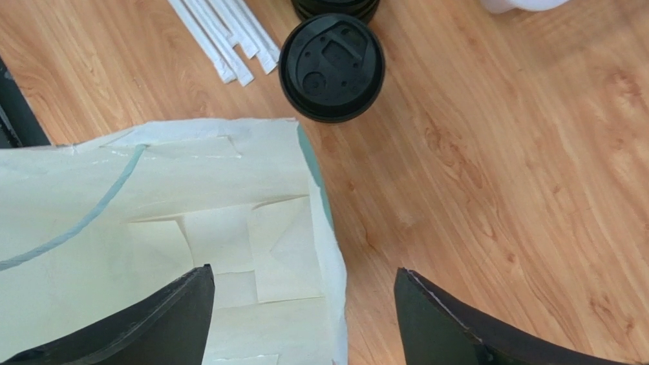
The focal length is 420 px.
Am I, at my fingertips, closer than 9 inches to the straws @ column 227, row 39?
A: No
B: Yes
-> A: No
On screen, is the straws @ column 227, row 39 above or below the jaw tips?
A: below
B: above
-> B: above
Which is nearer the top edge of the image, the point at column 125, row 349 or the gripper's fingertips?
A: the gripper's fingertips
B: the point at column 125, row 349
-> A: the gripper's fingertips
